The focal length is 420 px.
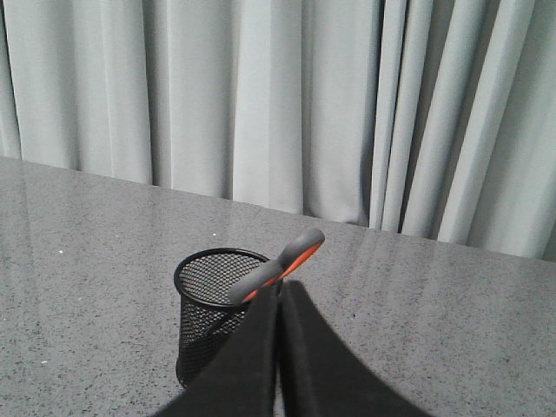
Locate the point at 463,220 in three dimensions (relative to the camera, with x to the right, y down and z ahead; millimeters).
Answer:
(291, 33, 684)

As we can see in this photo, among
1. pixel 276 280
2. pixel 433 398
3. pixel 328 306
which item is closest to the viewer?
pixel 276 280

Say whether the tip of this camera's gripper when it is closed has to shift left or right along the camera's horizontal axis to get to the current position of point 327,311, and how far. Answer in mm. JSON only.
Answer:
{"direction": "right", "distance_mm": 51}

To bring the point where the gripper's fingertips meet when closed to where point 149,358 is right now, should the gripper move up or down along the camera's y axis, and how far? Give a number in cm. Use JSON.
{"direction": "down", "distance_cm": 11.2}

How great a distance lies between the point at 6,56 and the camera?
77.2cm

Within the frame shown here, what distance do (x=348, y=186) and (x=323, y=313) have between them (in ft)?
0.979

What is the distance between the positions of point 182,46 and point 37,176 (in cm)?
34.9

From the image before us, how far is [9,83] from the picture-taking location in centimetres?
79.1

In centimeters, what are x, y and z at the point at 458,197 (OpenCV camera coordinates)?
(27.8, -0.3, 67.3)

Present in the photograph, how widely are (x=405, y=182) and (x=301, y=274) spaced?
267 mm

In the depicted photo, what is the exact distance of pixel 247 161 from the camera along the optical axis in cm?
72.2

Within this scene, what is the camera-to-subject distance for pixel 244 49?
0.662 metres

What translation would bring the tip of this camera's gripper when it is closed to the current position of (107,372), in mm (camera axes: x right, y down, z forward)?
(-150, 116, 250)

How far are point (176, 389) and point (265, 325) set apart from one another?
12.31 inches

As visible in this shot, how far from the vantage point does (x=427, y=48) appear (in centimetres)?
62.7

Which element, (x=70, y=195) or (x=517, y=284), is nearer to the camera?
(x=517, y=284)

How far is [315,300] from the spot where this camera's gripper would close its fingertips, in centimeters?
39.2

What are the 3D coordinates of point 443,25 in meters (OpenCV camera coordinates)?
(0.231, -0.248, 0.612)

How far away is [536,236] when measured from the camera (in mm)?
661

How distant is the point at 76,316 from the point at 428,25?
0.577 meters

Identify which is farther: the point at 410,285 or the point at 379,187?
the point at 379,187

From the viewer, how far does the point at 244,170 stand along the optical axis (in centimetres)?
73.2

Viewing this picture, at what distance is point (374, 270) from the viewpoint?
57.6 centimetres

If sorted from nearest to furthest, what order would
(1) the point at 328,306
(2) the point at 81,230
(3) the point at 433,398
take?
(3) the point at 433,398 → (1) the point at 328,306 → (2) the point at 81,230

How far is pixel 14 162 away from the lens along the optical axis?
0.808 m

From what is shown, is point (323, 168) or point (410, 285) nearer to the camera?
point (410, 285)
